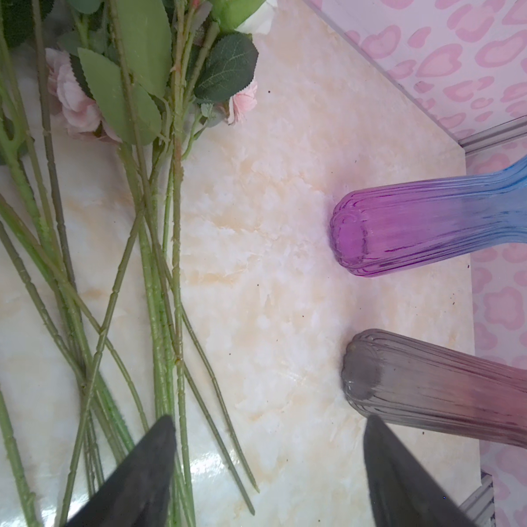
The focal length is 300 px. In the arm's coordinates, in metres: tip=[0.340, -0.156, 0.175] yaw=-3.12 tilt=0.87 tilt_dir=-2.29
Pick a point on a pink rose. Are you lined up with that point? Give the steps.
Pink rose: at (81, 116)
Going straight down, the gripper lands at: (126, 361)
Gap right in the image ≈ -0.044 m
Gap up in the image ≈ 0.156 m
Image right, in the arm's axes = (cos(yaw), sin(yaw)) = (cos(-3.12), sin(-3.12)) = (-1.000, -0.022)
Image up, in the arm's axes = (-sin(yaw), cos(yaw)) = (0.022, -1.000)
Move = gap right × image right + gap up × image up = -0.044 × (-1.000, -0.022) + 0.156 × (0.022, -1.000) = (0.047, -0.155) m
New position = tip + move = (0.340, -0.156) + (0.047, -0.155) = (0.387, -0.311) m
Length of the move = √(0.047² + (-0.155)²) = 0.162 m
Lined up (within 0.02 m)? 0.162 ≥ 0.02, so no
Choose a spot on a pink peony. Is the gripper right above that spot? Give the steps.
Pink peony: at (241, 103)
Going straight down, the gripper lands at: (126, 361)
Gap right in the image ≈ 0.068 m
Gap up in the image ≈ 0.199 m
Image right, in the arm's axes = (cos(yaw), sin(yaw)) = (cos(-3.12), sin(-3.12)) = (-1.000, -0.022)
Image up, in the arm's axes = (-sin(yaw), cos(yaw)) = (0.022, -1.000)
Move = gap right × image right + gap up × image up = 0.068 × (-1.000, -0.022) + 0.199 × (0.022, -1.000) = (-0.064, -0.200) m
New position = tip + move = (0.340, -0.156) + (-0.064, -0.200) = (0.276, -0.356) m
Length of the move = √((-0.064)² + (-0.200)²) = 0.210 m
Lined up (within 0.02 m)? 0.210 ≥ 0.02, so no
